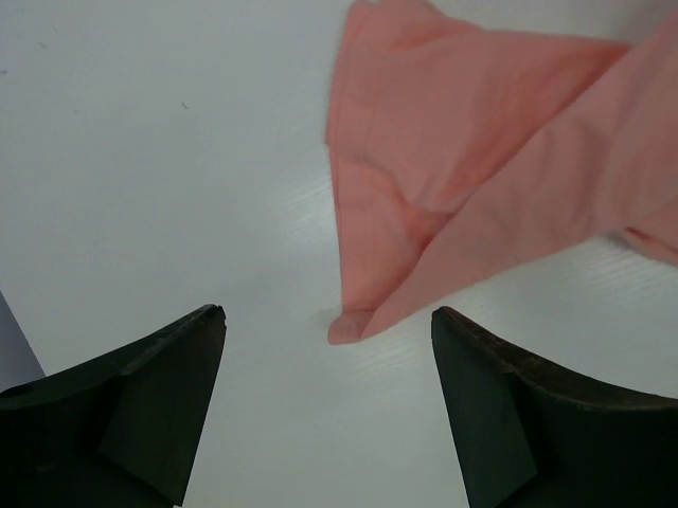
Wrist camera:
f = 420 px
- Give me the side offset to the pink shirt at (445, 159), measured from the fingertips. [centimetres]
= 7.7 to the right
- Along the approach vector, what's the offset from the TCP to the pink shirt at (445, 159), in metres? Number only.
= 0.151
